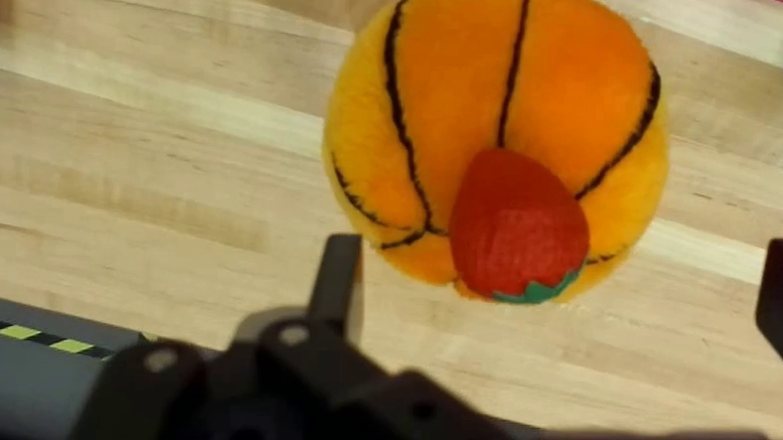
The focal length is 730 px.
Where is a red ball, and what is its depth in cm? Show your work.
Location: (518, 224)
Edges: (506, 149), (526, 294)
Span in the image = sqrt((526 - 506)^2 + (294 - 149)^2) = 146 px
Physical span: about 4.7 cm
Depth = focal length * physical span / span in the image = 730 * 4.7 / 146 = 23.5 cm
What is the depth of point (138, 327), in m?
0.491
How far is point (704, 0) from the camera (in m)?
0.350
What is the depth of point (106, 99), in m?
0.391
